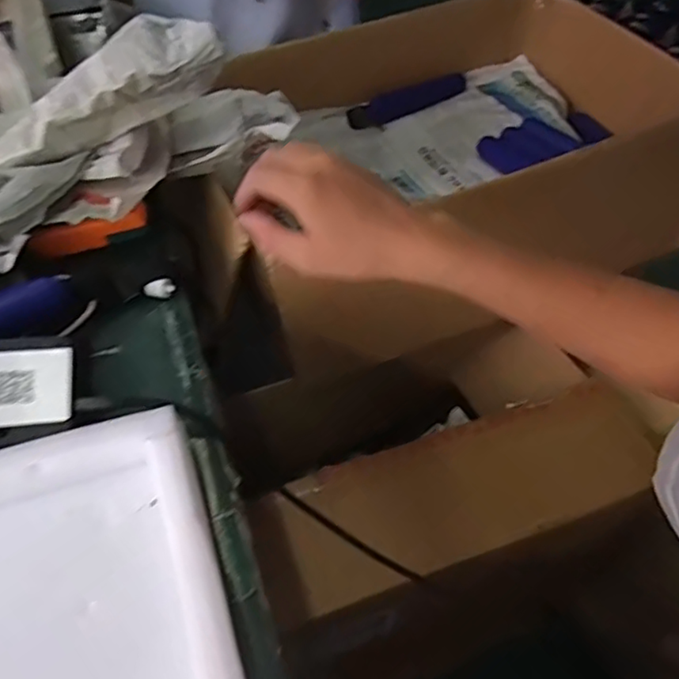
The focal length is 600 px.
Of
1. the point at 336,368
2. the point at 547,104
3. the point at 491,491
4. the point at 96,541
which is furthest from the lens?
the point at 547,104

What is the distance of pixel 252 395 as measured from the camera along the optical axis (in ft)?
2.218

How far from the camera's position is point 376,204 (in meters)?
0.383

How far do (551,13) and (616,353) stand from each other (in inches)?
27.36

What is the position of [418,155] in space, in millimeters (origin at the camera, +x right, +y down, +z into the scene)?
(112, -262, 849)

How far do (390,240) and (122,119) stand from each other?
0.322 metres

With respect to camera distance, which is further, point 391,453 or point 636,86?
point 636,86

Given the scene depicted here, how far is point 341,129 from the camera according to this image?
2.986ft

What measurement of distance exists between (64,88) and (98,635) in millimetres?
442

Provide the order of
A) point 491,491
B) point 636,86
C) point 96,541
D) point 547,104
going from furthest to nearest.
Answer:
point 547,104 > point 636,86 > point 491,491 > point 96,541

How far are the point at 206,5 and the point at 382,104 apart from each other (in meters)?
0.324

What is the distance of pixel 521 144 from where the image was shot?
2.614ft

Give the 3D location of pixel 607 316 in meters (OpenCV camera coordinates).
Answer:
(0.167, -0.014, 0.370)

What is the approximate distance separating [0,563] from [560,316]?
35.8cm

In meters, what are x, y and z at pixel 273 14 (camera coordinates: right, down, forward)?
(-0.103, -0.506, 0.929)

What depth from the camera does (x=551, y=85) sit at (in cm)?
90.8

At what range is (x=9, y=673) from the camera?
0.990ft

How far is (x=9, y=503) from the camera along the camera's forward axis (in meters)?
0.346

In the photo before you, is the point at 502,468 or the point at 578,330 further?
the point at 502,468

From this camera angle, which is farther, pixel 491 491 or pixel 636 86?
pixel 636 86

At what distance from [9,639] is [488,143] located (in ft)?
2.446

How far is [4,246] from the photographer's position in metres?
0.461

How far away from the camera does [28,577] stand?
0.328 metres
